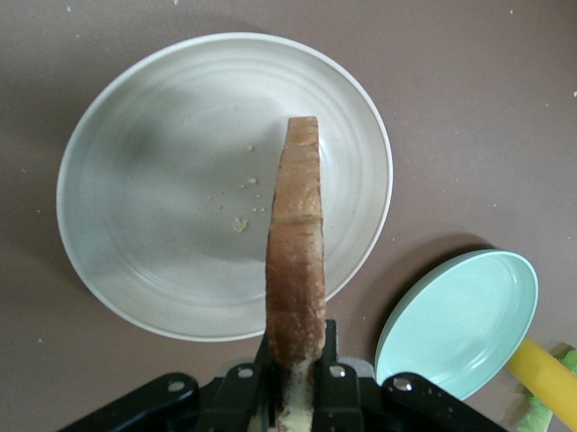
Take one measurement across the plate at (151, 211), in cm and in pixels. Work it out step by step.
Real size ≈ 19.1 cm
Opposite edges: (72, 262), (376, 108)
Apparent size = sqrt((376 - 72)^2 + (262 - 108)^2) = 341 px
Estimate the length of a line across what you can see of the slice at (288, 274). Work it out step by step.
Real size ≈ 1.9 cm
Opposite edges: (265, 274), (324, 274)
Apparent size = 324 - 265 = 59 px
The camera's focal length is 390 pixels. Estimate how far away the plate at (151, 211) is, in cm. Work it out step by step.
Depth = focal length * real size / apparent size = 390 * 19.1 / 341 = 21.8 cm
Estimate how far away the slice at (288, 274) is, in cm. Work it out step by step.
Depth = focal length * real size / apparent size = 390 * 1.9 / 59 = 12.6 cm
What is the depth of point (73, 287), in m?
0.232
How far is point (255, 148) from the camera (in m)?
0.240
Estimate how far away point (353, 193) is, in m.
0.282
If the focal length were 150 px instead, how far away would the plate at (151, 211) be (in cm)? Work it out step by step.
Depth = focal length * real size / apparent size = 150 * 19.1 / 341 = 8.4 cm
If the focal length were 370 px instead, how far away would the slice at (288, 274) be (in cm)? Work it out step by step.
Depth = focal length * real size / apparent size = 370 * 1.9 / 59 = 11.9 cm
